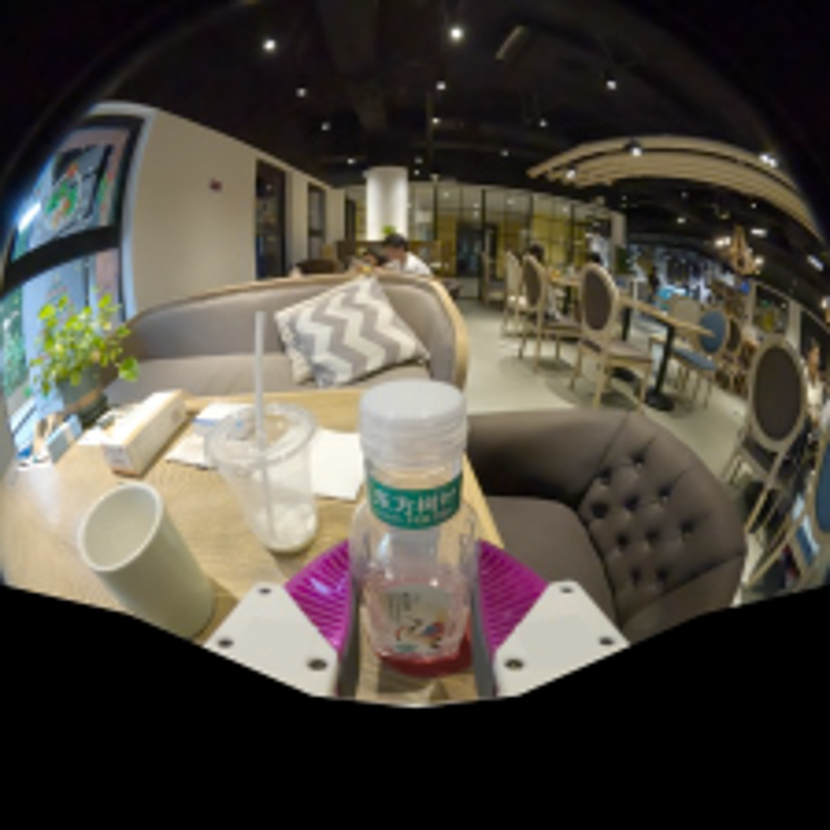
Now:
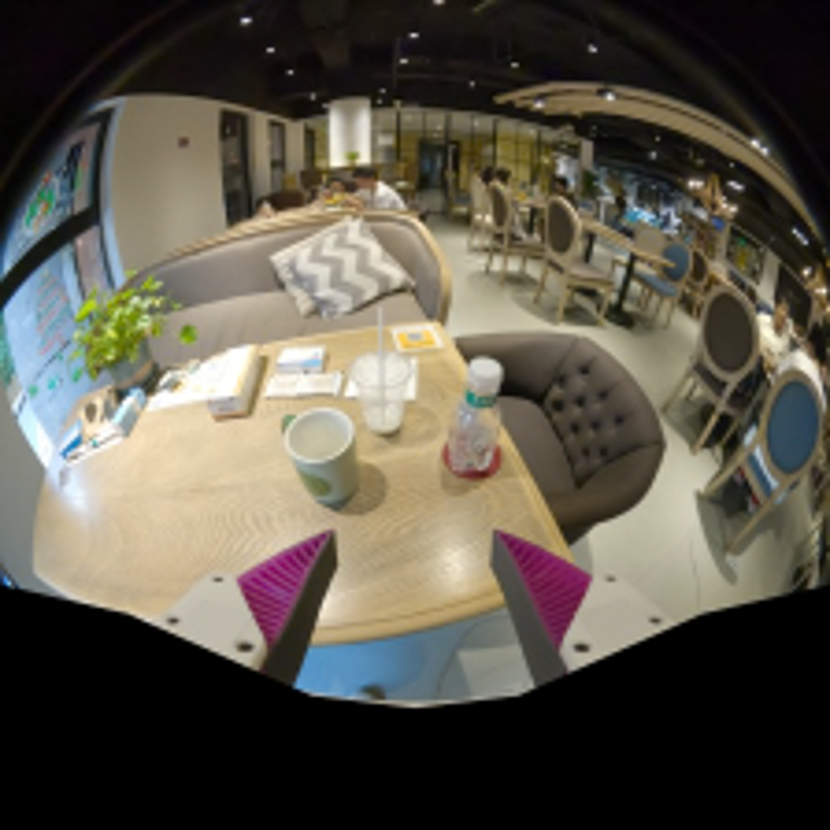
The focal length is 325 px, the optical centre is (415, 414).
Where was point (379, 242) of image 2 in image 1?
[391, 305]
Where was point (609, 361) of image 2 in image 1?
[672, 442]
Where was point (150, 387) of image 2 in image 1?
[90, 419]
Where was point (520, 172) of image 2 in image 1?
[555, 254]
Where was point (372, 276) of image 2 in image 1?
[378, 342]
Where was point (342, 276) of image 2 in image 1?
[344, 339]
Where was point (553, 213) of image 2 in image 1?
[589, 282]
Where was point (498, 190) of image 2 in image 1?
[531, 264]
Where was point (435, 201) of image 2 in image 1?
[472, 287]
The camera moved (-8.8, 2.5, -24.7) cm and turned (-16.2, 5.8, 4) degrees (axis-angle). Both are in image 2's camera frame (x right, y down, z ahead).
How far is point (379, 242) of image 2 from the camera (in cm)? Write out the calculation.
Match in image 1: (391, 305)
Lens distortion: too large to triangulate
Estimated depth ≈ 130.4 cm
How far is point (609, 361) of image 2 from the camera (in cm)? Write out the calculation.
Match in image 1: (672, 442)
Lens distortion: too large to triangulate
Estimated depth ≈ 74.1 cm
